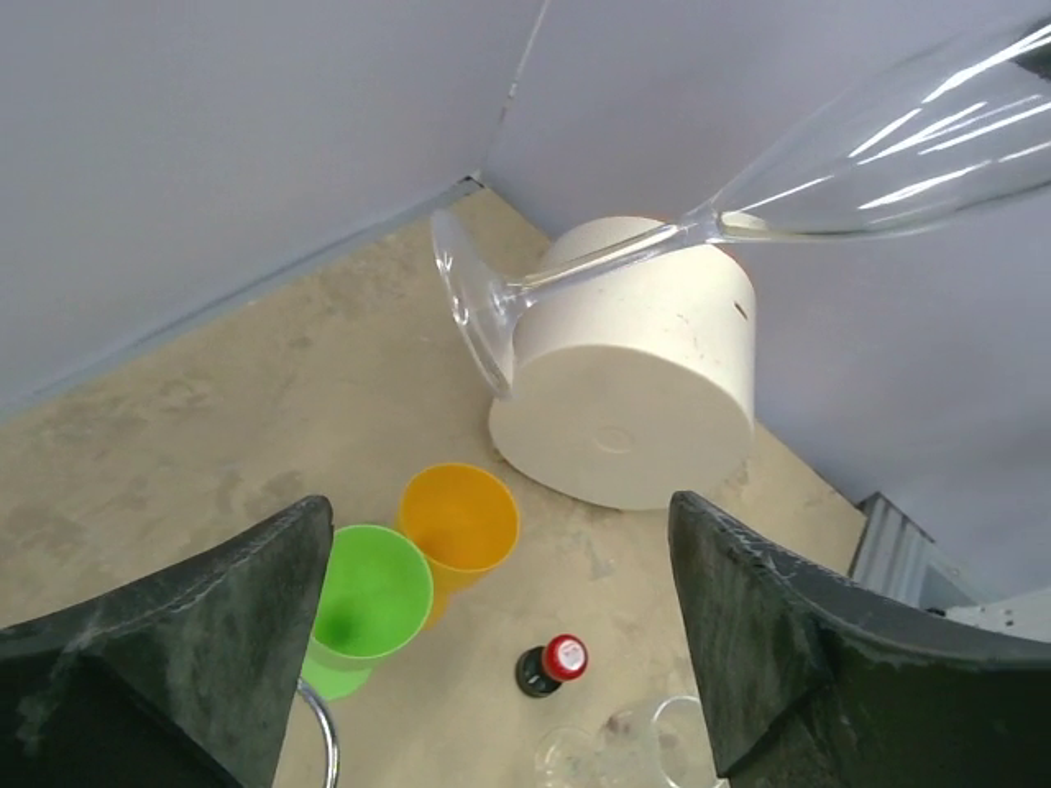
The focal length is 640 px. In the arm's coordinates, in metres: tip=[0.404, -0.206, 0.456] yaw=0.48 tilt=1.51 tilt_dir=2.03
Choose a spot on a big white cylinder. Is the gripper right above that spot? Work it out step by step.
Big white cylinder: at (626, 411)
Spot straight below the gripper: (312, 776)
Offset right in the picture ≈ 0.192 m
Offset up in the picture ≈ 0.258 m
Picture right, in the arm's axes = (cos(yaw), sin(yaw)) = (cos(0.48), sin(0.48)) = (0.887, 0.462)
Picture up, in the arm's axes = (-sin(yaw), cos(yaw)) = (-0.462, 0.887)
Move = offset right × picture right + offset up × picture up = 0.192 × (0.887, 0.462) + 0.258 × (-0.462, 0.887) = (0.051, 0.318) m
Goal = tip + move = (0.404, -0.206) + (0.051, 0.318) = (0.455, 0.112) m
Distance to move = √(0.051² + 0.318²) = 0.322 m
Lined up (within 0.02 m)? 0.322 ≥ 0.02, so no
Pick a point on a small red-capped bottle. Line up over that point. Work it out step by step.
Small red-capped bottle: at (555, 664)
Spot straight below the gripper: (312, 776)
Offset right in the picture ≈ 0.166 m
Offset up in the picture ≈ 0.077 m
Picture right, in the arm's axes = (cos(yaw), sin(yaw)) = (cos(0.48), sin(0.48)) = (0.887, 0.462)
Picture up, in the arm's axes = (-sin(yaw), cos(yaw)) = (-0.462, 0.887)
Move = offset right × picture right + offset up × picture up = 0.166 × (0.887, 0.462) + 0.077 × (-0.462, 0.887) = (0.112, 0.145) m
Goal = tip + move = (0.404, -0.206) + (0.112, 0.145) = (0.516, -0.061) m
Distance to move = √(0.112² + 0.145²) = 0.183 m
Already lined up (within 0.02 m)? 0.183 ≥ 0.02, so no
